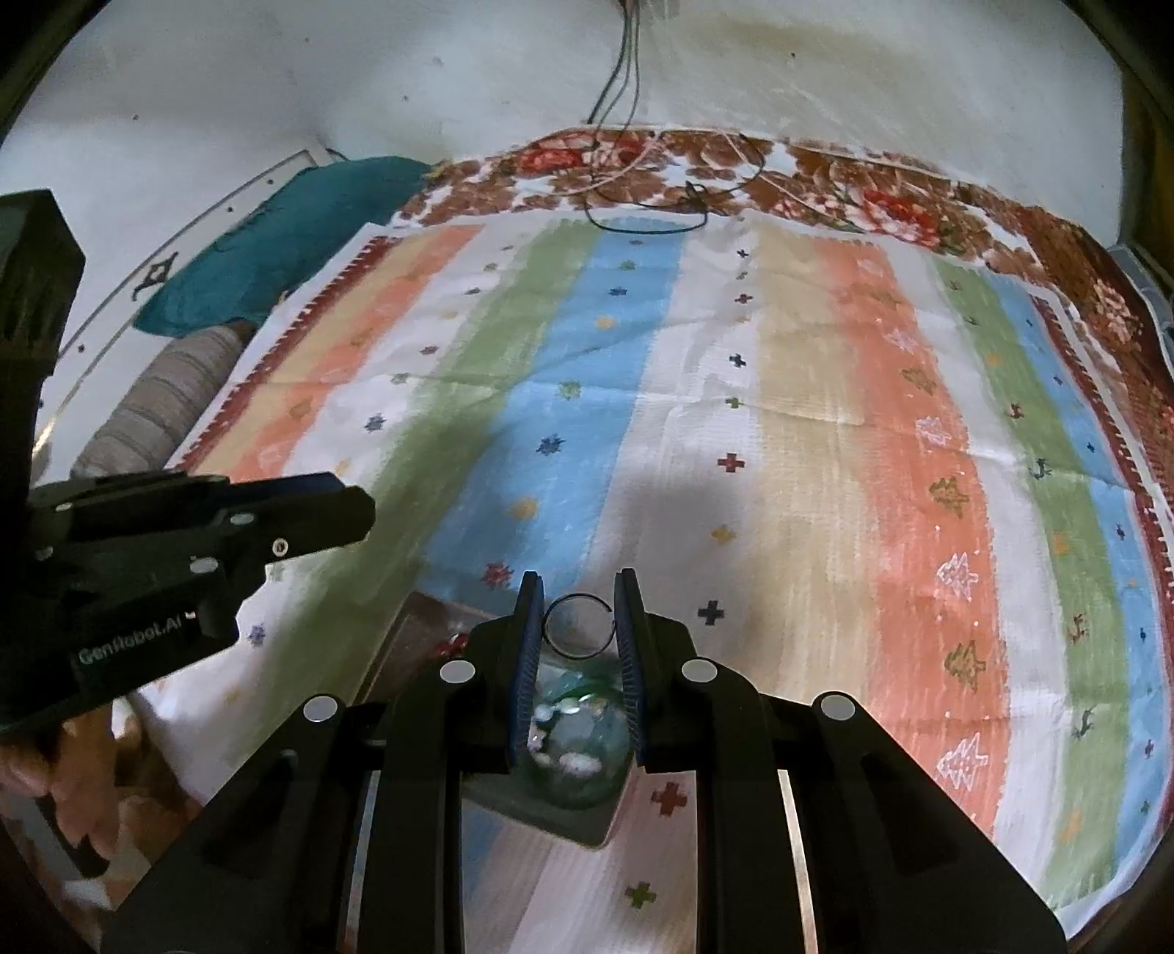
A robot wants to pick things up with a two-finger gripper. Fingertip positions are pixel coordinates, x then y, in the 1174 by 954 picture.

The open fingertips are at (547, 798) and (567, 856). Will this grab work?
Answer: Yes

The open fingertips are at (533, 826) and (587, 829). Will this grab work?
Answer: No

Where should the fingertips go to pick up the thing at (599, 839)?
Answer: [[553, 804], [566, 851]]

